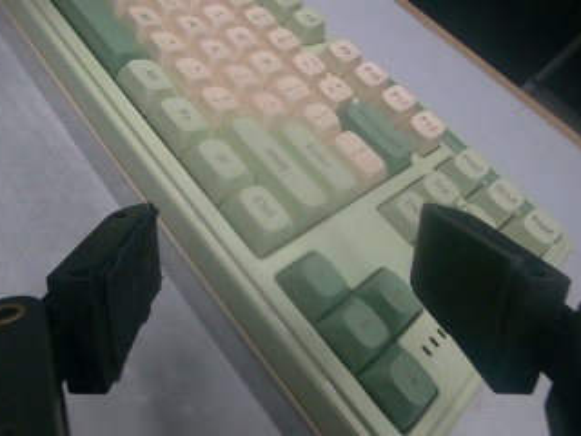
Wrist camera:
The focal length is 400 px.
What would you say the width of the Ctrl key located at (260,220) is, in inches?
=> About 0.9 in.
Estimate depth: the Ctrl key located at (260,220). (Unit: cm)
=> Roughly 12.8 cm.
